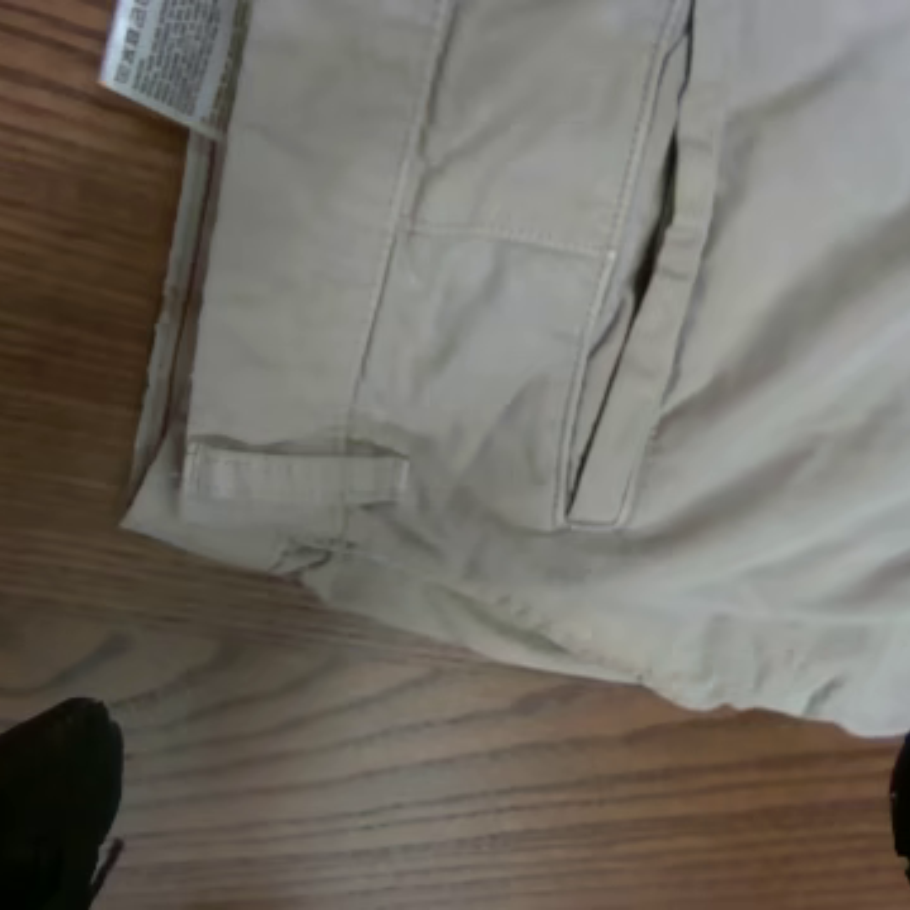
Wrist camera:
Query: If I want the fingers aimed exactly at the fabric at (x=759, y=324), how do I shift them without going forward?
Result: To aim the arm at the fabric at (x=759, y=324), jog it 6.5 cm to the right and 0.8 cm up.
Query: find the forward offset of the fabric at (x=759, y=324) from the fingertips along the approach axis
Result: Along where the gripper points, the separation between its tips and the fabric at (x=759, y=324) is 13.9 cm.
